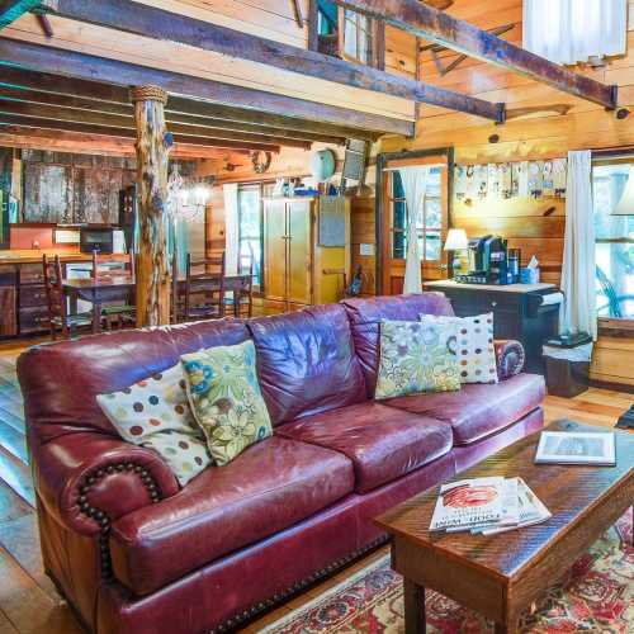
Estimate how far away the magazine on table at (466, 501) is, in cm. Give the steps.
Endpoints: (433, 511), (501, 505)
Actual size ≈ 20.9 cm
Apparent size = √((501 - 433)² + (511 - 505)²) = 68 px
Focal length ≈ 610 px
Distance from the camera = focal length × actual size / apparent size = 610 × 20.9 / 68 = 187.5 cm
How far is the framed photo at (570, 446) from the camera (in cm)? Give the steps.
Endpoints: (536, 448), (615, 449)
Actual size ≈ 29.9 cm
Apparent size = √((615 - 536)² + (449 - 448)²) = 79 px
Distance from the camera = focal length × actual size / apparent size = 610 × 29.9 / 79 = 230.9 cm
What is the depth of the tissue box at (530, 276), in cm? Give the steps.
Endpoints: (519, 275), (539, 275)
Actual size ≈ 16.5 cm
Apparent size = 539 - 519 = 20 px
Distance from the camera = focal length × actual size / apparent size = 610 × 16.5 / 20 = 503.2 cm
